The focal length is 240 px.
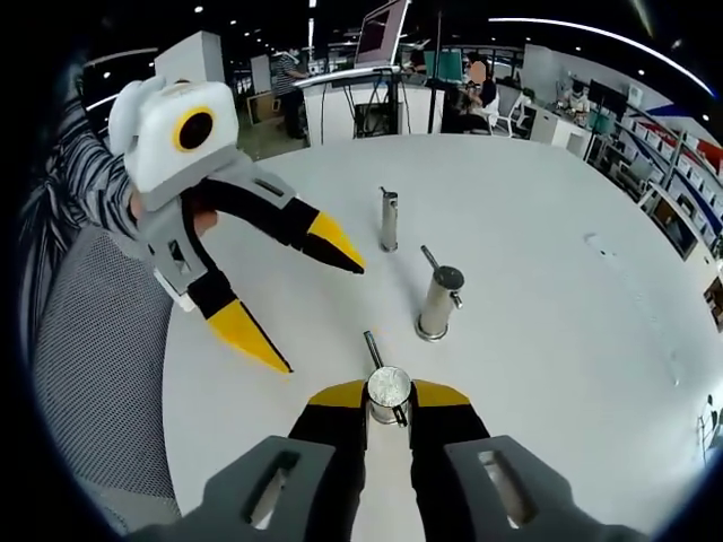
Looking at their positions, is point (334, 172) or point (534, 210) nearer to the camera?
point (534, 210)

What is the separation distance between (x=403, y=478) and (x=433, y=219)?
0.875 ft

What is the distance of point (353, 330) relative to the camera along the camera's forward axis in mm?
189

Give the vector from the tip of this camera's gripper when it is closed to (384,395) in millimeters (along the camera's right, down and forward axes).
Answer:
(0, -7, -26)

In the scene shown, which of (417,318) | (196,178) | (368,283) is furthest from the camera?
(368,283)

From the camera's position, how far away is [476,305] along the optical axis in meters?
0.201

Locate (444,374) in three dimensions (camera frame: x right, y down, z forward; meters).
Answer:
(0.051, 0.073, 0.163)

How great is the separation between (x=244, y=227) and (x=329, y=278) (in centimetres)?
16.1

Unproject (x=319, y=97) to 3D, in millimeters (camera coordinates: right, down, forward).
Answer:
(-433, -1368, 1416)

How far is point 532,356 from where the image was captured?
0.164m

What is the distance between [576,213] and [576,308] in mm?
245

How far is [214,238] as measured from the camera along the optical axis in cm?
27.3

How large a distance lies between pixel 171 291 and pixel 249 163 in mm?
104

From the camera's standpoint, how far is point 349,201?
1.016 ft

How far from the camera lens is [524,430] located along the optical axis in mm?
125

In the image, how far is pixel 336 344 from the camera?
0.180 metres

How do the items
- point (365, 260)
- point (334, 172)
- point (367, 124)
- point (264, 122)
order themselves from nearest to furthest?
point (365, 260) → point (334, 172) → point (367, 124) → point (264, 122)

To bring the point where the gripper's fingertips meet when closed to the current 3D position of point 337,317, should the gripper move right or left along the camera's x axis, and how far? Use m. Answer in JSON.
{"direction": "left", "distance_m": 0.036}

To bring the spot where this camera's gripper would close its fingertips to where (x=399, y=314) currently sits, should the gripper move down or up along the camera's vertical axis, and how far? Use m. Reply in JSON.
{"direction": "up", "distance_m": 0.030}

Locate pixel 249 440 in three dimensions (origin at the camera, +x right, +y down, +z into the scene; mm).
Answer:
(-93, 120, 126)

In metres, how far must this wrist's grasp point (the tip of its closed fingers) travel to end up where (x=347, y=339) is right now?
0.065

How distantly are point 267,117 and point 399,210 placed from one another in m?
4.650

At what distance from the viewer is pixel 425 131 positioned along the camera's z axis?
67.73 inches

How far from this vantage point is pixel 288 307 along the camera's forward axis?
203 millimetres

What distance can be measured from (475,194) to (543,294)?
0.613ft

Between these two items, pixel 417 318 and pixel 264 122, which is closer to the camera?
pixel 417 318
